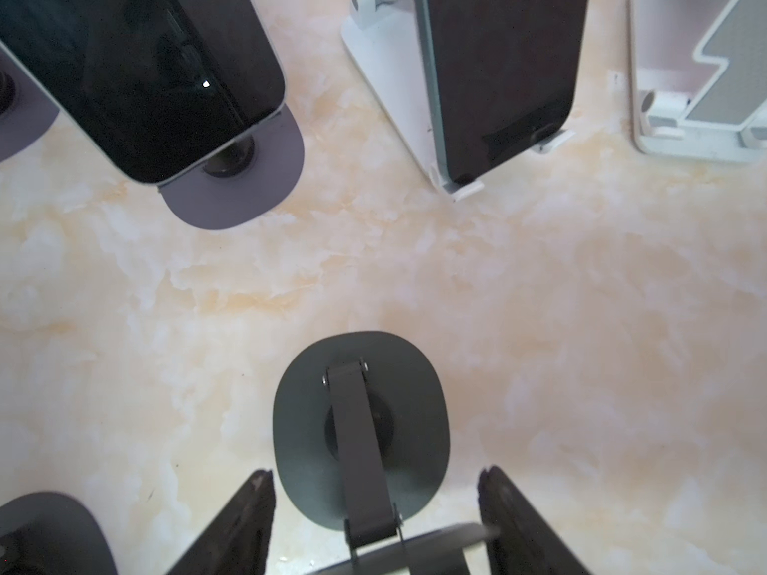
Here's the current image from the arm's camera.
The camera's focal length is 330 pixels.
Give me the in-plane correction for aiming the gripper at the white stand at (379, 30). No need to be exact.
The in-plane displacement between the gripper axis and the white stand at (379, 30) amounts to 0 cm to the right and 13 cm up.
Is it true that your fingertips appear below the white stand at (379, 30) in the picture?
Yes.
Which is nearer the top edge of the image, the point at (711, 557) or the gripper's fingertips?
The gripper's fingertips are closer to the top edge than the point at (711, 557).
